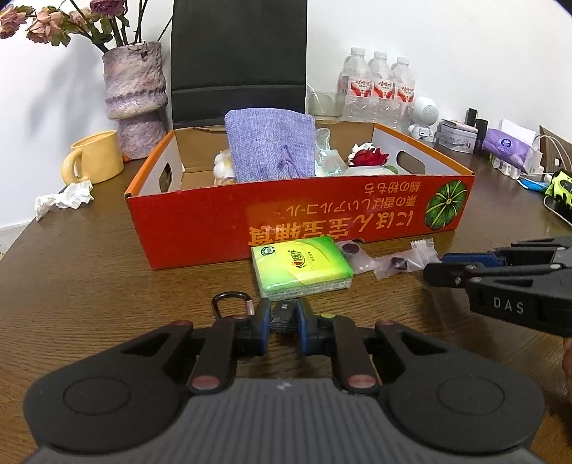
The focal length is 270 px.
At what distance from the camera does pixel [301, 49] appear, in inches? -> about 15.8 in
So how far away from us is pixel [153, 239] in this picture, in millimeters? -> about 189 mm
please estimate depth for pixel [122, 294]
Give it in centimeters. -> about 18.5 cm
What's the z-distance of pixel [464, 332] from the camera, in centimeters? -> about 15.8 cm
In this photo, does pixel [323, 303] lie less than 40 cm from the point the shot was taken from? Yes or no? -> yes
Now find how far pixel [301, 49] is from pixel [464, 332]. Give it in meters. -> about 0.495 m
